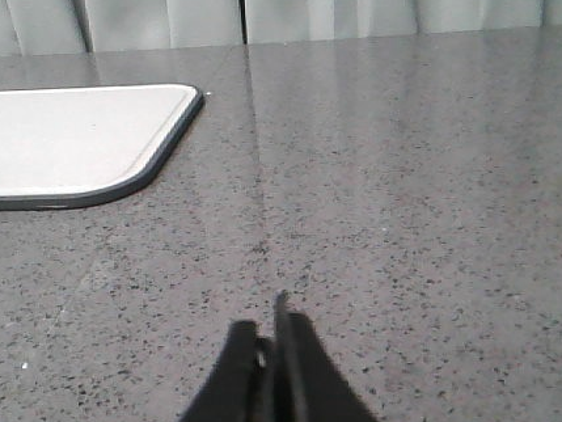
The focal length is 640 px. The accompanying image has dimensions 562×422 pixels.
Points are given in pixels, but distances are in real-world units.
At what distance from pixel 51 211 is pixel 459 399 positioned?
260 millimetres

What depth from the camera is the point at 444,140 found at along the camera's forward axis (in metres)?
0.44

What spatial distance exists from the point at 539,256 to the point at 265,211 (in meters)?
0.14

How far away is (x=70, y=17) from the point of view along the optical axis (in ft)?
2.51

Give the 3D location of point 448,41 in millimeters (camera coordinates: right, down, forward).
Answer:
(181, -184, 702)

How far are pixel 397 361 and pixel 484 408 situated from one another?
0.116ft

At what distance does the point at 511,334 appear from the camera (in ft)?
0.84

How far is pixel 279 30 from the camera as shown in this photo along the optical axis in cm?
75.8

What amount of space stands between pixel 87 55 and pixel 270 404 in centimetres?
74.0

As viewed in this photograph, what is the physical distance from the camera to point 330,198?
1.227 feet

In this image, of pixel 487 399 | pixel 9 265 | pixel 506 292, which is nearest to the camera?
pixel 487 399

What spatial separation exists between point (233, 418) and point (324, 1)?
71.1 cm

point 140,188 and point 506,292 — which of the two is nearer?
point 506,292

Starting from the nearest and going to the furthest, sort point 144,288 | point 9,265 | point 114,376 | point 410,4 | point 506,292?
point 114,376, point 506,292, point 144,288, point 9,265, point 410,4

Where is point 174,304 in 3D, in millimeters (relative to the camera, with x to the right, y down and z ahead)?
(-47, 42, 288)

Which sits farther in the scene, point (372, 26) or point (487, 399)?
point (372, 26)

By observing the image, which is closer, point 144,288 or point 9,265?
point 144,288

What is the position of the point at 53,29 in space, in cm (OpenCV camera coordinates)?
(-27.6, -22.0, 77.1)

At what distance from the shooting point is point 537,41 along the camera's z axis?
668 mm

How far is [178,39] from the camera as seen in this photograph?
770 millimetres

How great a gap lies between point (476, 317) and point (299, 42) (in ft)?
1.78

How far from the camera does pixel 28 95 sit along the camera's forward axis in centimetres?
60.2

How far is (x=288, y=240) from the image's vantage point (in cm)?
33.3
